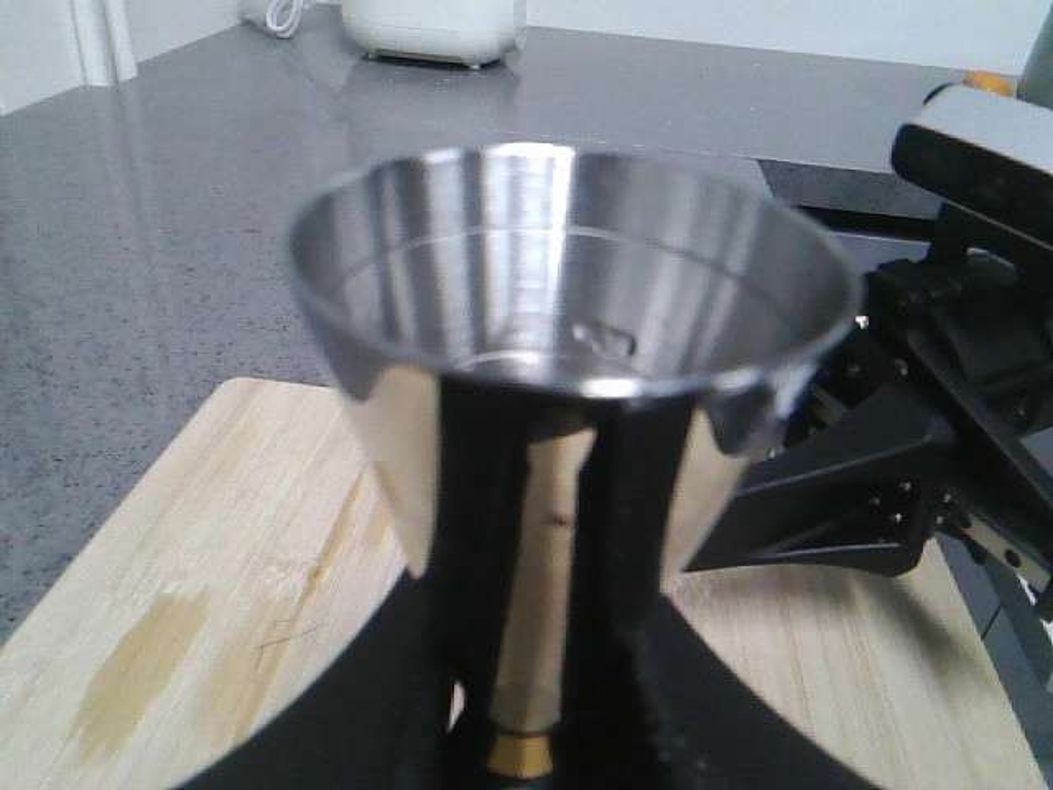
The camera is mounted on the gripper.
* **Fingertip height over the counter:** 12.3 centimetres
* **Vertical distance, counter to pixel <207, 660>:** 1.9 centimetres
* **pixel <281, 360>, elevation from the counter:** 0.0 centimetres
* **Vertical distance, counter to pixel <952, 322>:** 10.6 centimetres
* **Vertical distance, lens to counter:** 21.2 centimetres
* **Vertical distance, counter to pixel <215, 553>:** 1.9 centimetres
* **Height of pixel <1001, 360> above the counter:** 9.8 centimetres
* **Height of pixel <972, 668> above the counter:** 2.1 centimetres
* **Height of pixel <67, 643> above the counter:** 1.9 centimetres
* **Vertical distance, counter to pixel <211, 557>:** 1.9 centimetres
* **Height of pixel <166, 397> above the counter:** 0.0 centimetres
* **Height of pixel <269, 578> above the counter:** 1.9 centimetres
